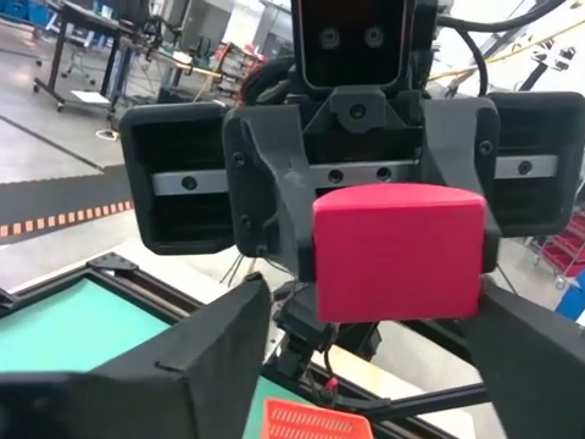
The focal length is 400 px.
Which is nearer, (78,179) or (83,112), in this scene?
(78,179)

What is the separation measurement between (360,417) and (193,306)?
339 millimetres

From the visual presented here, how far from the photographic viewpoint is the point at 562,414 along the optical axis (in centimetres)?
6.2

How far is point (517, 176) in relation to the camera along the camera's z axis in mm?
155

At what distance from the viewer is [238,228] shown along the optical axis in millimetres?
150

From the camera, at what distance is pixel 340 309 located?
91mm

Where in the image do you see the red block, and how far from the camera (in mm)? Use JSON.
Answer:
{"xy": [397, 250], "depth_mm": 85}

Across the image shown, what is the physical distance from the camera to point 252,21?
17.142 ft

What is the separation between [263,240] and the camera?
148 mm

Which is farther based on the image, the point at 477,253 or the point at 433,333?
the point at 433,333

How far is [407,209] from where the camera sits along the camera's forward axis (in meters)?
0.08

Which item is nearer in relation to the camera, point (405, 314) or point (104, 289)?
point (405, 314)

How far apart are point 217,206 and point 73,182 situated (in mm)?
3077

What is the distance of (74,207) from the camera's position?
2567 mm

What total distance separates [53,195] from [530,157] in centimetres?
291.5

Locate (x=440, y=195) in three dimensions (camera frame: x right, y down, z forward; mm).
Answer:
(34, -5, 87)

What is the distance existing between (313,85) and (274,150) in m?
0.05

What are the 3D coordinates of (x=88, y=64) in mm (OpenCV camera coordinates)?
(-2339, -1793, 4786)
